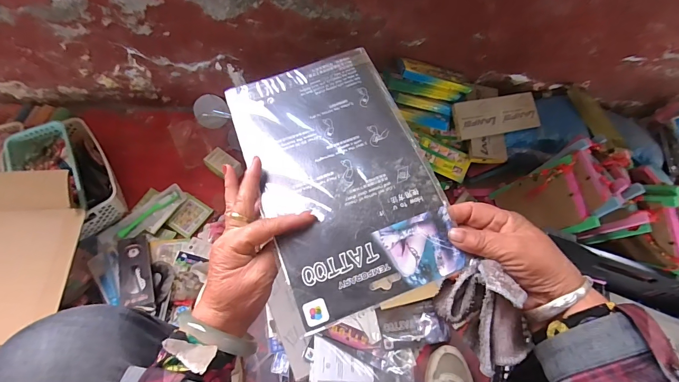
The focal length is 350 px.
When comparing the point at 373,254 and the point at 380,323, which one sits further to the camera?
the point at 380,323

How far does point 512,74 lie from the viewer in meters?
0.919

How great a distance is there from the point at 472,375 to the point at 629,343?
1.744 ft

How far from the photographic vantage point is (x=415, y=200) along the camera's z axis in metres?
0.328

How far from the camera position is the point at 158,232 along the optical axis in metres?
0.831

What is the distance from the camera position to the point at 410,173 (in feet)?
1.112

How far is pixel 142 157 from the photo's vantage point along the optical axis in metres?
0.917

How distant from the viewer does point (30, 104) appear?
98.3 cm

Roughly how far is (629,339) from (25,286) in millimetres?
898

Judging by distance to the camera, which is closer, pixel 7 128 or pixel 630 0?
pixel 630 0

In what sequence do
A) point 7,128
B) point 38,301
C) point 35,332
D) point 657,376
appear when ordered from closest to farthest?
point 657,376
point 35,332
point 38,301
point 7,128

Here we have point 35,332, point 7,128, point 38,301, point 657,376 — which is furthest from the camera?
point 7,128

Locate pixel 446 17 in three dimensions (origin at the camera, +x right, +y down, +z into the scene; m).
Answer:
(0.228, -0.371, 0.750)

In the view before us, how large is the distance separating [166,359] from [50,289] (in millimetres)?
547

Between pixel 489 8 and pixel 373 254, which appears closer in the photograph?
pixel 373 254

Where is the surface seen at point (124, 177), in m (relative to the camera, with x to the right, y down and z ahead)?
(-0.544, -0.035, 0.891)

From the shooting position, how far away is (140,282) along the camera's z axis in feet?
2.375

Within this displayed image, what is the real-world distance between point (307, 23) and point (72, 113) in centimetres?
71.7

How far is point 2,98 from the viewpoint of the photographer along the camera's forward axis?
97.6 centimetres

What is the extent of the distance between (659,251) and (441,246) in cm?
65.6

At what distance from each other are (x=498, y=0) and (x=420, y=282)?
2.223ft

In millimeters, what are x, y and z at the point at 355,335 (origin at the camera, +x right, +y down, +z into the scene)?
(32, 288, 702)

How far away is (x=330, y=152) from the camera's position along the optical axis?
35.8 centimetres
